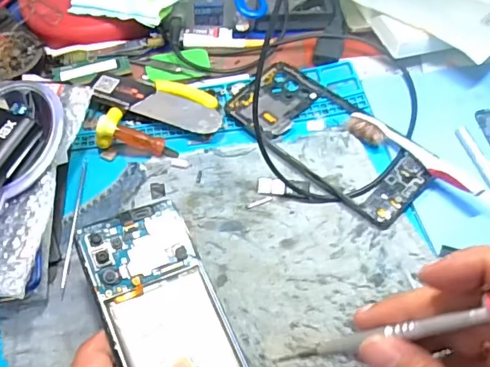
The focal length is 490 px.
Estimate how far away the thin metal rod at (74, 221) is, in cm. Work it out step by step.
Opposite edges: (85, 161), (61, 296)
Real size parallel to the image plane ≈ 10.0 cm
Size in the image = √((85 − 61)² + (296 − 161)²) = 137 px
Depth = focal length × real size ÷ size in the image = 490 × 10.0 ÷ 137 = 35.8 cm
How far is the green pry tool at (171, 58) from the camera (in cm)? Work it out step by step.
Opposite edges: (144, 70), (210, 60)
Real size parallel to the image plane ≈ 5.9 cm
Size in the image = √((210 − 144)² + (70 − 60)²) = 67 px
Depth = focal length × real size ÷ size in the image = 490 × 5.9 ÷ 67 = 43.1 cm
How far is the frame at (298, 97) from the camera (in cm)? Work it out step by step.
Opposite edges: (251, 81), (402, 214)
Real size parallel to the image plane ≈ 15.7 cm
Size in the image = √((402 − 251)² + (214 − 81)²) = 201 px
Depth = focal length × real size ÷ size in the image = 490 × 15.7 ÷ 201 = 38.3 cm
